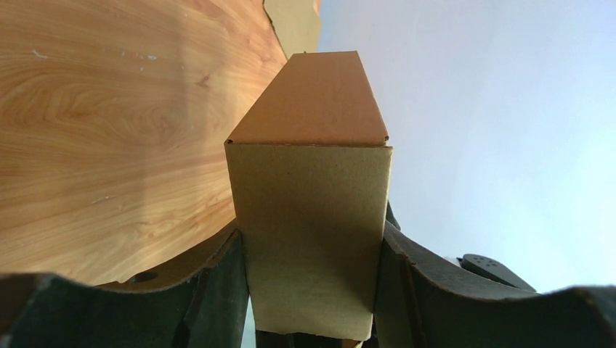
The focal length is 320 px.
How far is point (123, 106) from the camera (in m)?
0.200
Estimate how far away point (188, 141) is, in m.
0.284
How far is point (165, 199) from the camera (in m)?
0.264
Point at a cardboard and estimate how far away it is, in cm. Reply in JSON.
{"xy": [309, 152], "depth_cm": 9.2}
